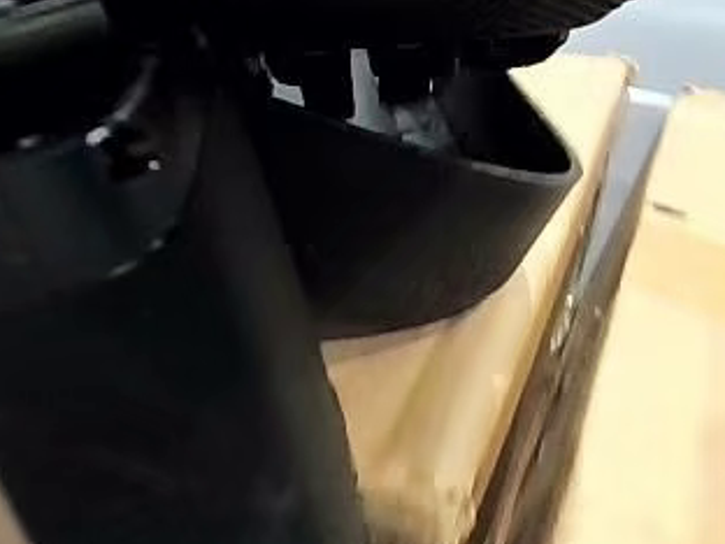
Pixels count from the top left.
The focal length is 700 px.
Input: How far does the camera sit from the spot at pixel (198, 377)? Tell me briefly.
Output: 6.0 cm, roughly.
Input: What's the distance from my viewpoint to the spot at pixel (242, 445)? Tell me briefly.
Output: Close to 6.4 cm.
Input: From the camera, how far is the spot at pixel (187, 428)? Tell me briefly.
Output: Around 6.2 cm.
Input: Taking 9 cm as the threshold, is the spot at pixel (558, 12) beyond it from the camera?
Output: no
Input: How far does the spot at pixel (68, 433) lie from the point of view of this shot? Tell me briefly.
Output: It's 6.0 cm away.
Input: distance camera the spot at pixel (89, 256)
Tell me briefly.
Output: The depth is 5.4 cm.
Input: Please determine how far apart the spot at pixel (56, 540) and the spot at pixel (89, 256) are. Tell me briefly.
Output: Approximately 2.8 cm.
